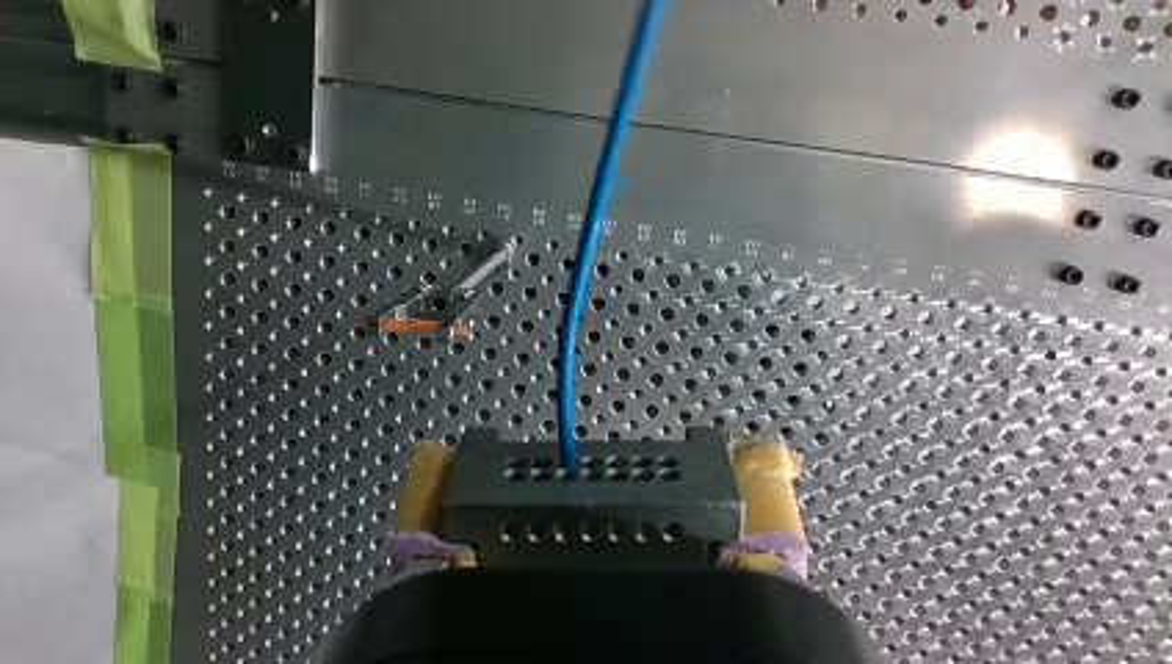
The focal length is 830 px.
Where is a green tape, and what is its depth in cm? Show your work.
Position in the image: (131, 344)
Edge pixels: (103, 401), (175, 399)
Size in the image = √((175 - 103)² + (401 - 399)²) = 72 px
Real size ≈ 4.8 cm
Distance = focal length · real size / size in the image = 830 · 4.8 / 72 = 55.3 cm
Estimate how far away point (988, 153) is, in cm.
43.1
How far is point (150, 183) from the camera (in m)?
0.482
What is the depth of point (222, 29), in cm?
45.2
